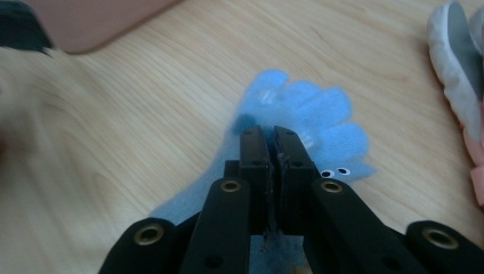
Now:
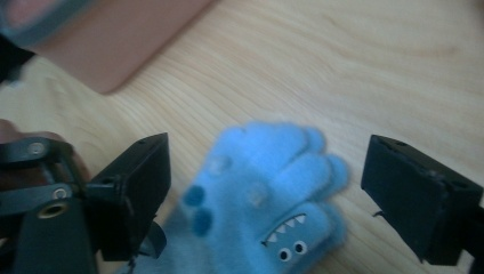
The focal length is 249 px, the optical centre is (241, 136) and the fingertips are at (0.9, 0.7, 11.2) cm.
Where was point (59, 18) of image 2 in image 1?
out of view
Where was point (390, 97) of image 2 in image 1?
[364, 105]
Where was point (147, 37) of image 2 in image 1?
[136, 2]
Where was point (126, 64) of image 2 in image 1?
[106, 25]
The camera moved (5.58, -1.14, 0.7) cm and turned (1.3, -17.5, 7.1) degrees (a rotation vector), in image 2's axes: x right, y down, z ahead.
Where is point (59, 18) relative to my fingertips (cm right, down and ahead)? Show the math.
In image 1: out of view, so can't triangulate
Depth by eye ≈ 19.4 cm
Right of the camera ≈ -14.3 cm
Down from the camera ≈ -9.3 cm
From the fingertips = (right, down, depth) - fingertips = (-14.3, -9.3, 19.4) - (0.9, 0.7, 11.2) = (-15.2, -10.0, 8.2) cm
If I closed now, would that point be between the fingertips? no
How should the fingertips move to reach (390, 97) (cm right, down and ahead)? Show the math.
In image 1: (364, 105)
Lens distortion: small
Corrected for the turn = (364, 105) rotated by (-1.3, 17.5, -7.1) degrees = (472, 80)
Shift in x = 472 - 390 = 82 px
Pixels from centre = 472 - 241 = 231 px
Depth = (focal length × move right - pixels from centre × move ahead) / shift = (249 × 5.58 - 231 × 0.7) / 82 = (1389.42 - 161.7) / 82 = 1227.72 / 82 = 15.0 cm
Right of the camera = (x - centre x) × depth / focal length = (390 - 241) × 15.0 / 249 = 9.0 cm
Down from the camera = (y - centre y) × depth / focal length = (97 - 136) × 15.0 / 249 = -2.3 cm
From the fingertips = (right, down, depth) - fingertips = (9.0, -2.3, 15.0) - (0.9, 0.7, 11.2) = (8.1, -3.0, 3.8) cm
If I closed now, would that point be between the fingertips? no
